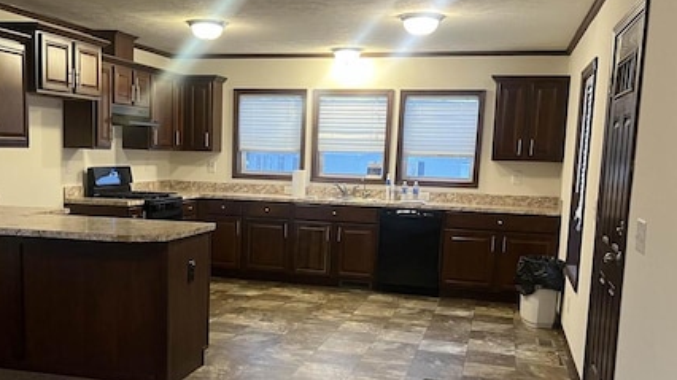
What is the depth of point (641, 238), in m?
2.67
